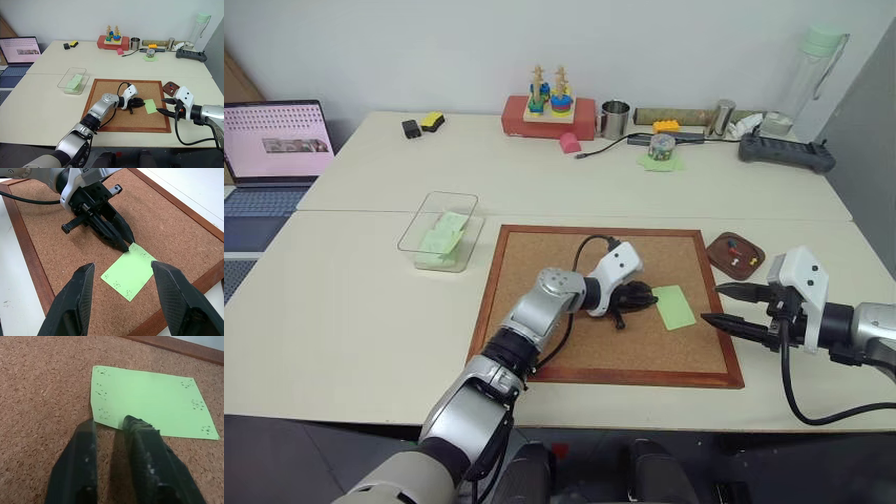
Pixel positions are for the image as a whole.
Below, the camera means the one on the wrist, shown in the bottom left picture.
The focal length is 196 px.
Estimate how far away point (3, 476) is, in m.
0.086
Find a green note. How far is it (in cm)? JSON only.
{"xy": [147, 405], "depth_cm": 12.1}
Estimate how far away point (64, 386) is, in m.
0.123
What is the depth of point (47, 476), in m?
0.088
